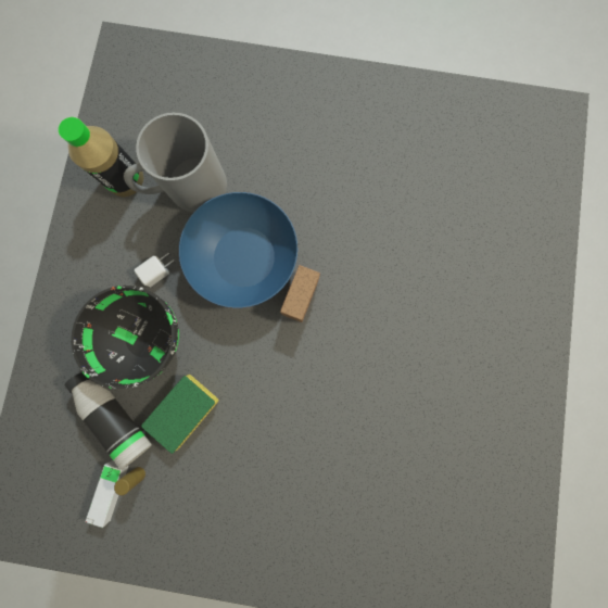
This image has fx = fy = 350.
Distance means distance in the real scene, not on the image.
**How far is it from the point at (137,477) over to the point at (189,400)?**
119 millimetres

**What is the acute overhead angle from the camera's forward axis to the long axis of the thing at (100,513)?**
17°

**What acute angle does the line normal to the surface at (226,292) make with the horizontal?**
46°

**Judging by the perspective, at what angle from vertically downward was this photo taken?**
7°

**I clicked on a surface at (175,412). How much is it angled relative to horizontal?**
0°

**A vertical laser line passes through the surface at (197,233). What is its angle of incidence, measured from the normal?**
53°

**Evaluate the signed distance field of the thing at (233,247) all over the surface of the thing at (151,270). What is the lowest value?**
33 millimetres

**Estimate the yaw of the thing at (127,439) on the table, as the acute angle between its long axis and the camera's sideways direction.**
49°

